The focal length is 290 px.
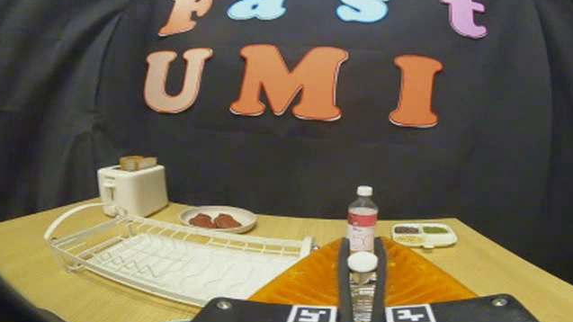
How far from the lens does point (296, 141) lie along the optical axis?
2.780ft

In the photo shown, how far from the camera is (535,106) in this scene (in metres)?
0.686

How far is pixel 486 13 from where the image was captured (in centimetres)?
72.2

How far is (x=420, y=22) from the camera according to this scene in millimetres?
764

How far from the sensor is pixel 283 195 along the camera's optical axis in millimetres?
865

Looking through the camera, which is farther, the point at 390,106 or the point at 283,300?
the point at 390,106

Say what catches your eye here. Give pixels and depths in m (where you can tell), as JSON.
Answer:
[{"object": "wooden table", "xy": [40, 263]}, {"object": "orange ribbed basket", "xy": [423, 279]}, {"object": "small divided tray", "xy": [423, 235], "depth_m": 0.653}, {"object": "clear bottle", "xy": [362, 285]}, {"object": "white wire dish rack", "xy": [175, 252]}, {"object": "white toaster", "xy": [131, 187], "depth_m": 0.685}]

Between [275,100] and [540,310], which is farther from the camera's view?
[275,100]

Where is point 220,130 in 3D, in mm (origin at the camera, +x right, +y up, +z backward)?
(-202, 100, -878)

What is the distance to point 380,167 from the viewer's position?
0.819 m

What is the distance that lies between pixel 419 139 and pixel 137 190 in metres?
0.810

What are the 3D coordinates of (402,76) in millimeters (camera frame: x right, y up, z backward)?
(337, 289, -788)

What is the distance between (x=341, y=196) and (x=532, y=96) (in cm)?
73.9

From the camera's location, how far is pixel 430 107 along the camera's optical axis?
78.4 centimetres

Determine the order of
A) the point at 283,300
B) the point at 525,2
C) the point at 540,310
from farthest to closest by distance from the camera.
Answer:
the point at 525,2
the point at 540,310
the point at 283,300

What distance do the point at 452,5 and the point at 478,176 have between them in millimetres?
674

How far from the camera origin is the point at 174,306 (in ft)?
1.180

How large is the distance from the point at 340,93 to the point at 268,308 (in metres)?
0.806
